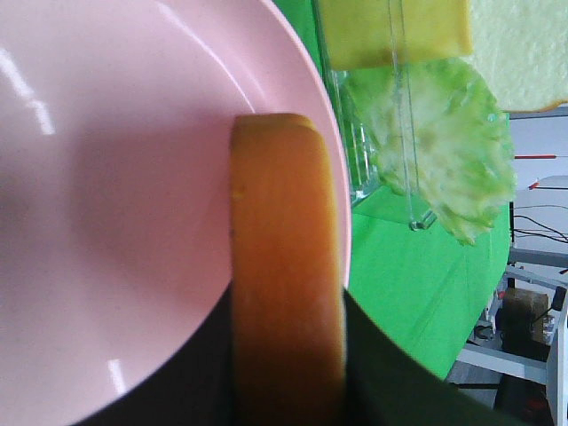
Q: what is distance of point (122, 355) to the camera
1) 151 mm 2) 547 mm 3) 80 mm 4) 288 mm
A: 1) 151 mm
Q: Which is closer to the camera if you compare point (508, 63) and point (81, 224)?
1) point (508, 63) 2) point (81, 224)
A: 2) point (81, 224)
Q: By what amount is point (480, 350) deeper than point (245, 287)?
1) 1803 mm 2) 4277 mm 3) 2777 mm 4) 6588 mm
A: 1) 1803 mm
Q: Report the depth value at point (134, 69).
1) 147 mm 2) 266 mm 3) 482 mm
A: 1) 147 mm
